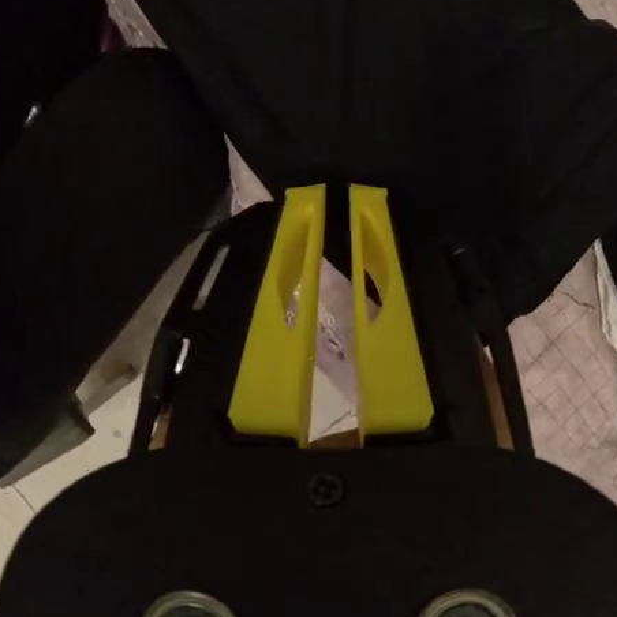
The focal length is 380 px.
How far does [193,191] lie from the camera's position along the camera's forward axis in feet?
0.992

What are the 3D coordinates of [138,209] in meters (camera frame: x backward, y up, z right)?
(-0.286, 0.072, -0.137)

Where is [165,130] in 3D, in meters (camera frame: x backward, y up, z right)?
(-0.263, 0.129, -0.114)

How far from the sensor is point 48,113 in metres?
0.237

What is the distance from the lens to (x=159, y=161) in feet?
0.893

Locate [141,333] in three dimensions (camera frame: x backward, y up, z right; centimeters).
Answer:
(-86.5, -7.2, -38.5)

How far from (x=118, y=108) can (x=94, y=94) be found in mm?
24

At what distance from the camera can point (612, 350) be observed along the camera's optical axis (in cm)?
29.2

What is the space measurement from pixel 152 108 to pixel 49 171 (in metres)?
0.094

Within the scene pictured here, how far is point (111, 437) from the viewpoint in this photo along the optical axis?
3.107ft

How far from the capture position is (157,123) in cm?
25.9

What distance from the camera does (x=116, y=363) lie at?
85.6 centimetres

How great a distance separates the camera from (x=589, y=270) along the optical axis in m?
0.280

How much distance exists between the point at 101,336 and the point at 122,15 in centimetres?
32.8

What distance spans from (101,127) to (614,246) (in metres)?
0.430

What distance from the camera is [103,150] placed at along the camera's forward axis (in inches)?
9.94
